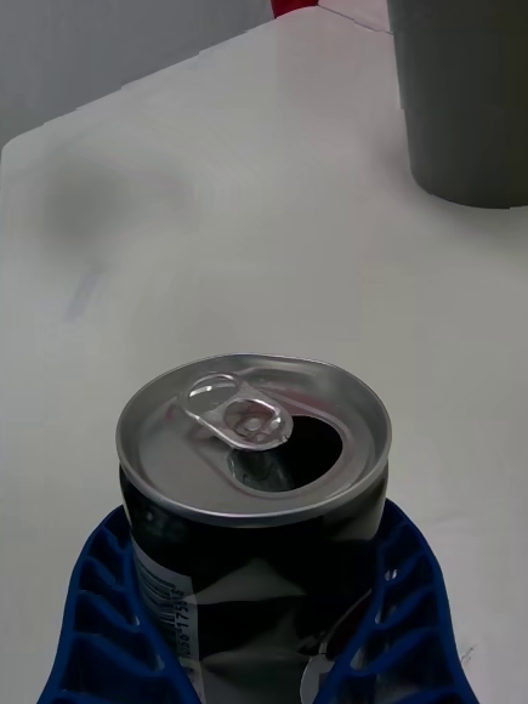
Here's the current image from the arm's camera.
The distance between the lens and the spot at x=334, y=352 is 33.2 centimetres.
The spot at x=112, y=393 sits 35.9 centimetres from the camera.
The spot at x=86, y=262 and the spot at x=406, y=90 sit about 33.2 centimetres from each other.
Depth-wise, of the spot at x=384, y=45 and the spot at x=406, y=90, the nearer is the spot at x=406, y=90.
The spot at x=517, y=44 appears at a camera distance of 28.5 centimetres.
Of the spot at x=510, y=205 and the spot at x=86, y=262, the camera is closer to the spot at x=510, y=205.
